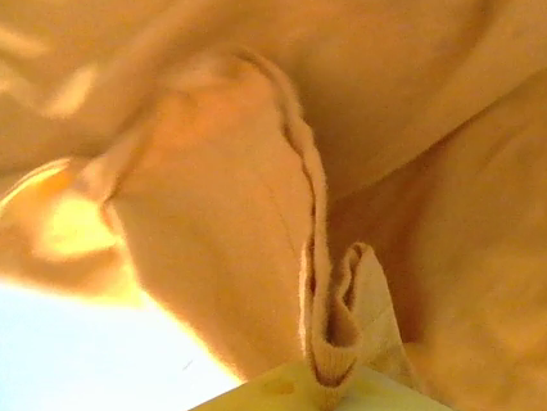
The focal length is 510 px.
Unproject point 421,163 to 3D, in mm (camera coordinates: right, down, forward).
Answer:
(49, -14, 163)

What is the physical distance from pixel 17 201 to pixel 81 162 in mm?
49

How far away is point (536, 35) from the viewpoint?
0.13 m

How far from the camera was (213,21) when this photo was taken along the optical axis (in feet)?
0.60

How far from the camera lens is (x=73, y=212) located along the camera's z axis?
0.747 ft

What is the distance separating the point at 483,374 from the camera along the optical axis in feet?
0.52

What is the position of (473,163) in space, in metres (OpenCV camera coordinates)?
(0.063, -0.013, 0.155)

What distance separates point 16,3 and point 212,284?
0.15 metres

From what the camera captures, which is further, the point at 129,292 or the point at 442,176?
the point at 129,292

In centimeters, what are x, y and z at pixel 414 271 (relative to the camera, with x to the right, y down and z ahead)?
(4.7, 2.2, 16.6)

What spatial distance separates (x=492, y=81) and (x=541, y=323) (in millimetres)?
76

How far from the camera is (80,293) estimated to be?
0.25 metres

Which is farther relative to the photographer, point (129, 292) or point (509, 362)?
point (129, 292)

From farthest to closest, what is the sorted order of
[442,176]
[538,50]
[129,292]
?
1. [129,292]
2. [442,176]
3. [538,50]

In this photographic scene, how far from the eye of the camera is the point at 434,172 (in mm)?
161

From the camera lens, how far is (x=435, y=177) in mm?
161

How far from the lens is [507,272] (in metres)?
0.15

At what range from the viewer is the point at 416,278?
166 mm

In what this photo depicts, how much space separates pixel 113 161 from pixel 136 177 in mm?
13

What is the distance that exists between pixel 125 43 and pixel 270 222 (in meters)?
0.10

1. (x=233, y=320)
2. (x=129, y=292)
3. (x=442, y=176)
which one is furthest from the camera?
(x=129, y=292)

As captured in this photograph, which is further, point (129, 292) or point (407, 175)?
point (129, 292)
